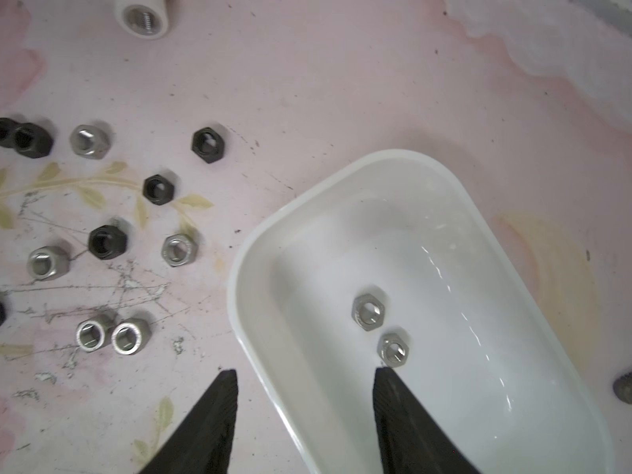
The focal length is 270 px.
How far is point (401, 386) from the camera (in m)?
0.082
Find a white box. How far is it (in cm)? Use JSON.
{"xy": [482, 308], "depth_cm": 20.4}
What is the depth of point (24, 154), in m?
0.224
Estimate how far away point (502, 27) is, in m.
0.245
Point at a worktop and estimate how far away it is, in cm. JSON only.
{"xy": [338, 81], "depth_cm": 24.0}
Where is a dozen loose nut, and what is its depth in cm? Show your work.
Location: (178, 249)
Edges: (161, 255), (196, 244)
Size in the image = sqrt((196 - 161)^2 + (255 - 244)^2) = 37 px
Physical size: about 2.9 cm
Depth = focal length * physical size / size in the image = 270 * 2.9 / 37 = 21.2 cm
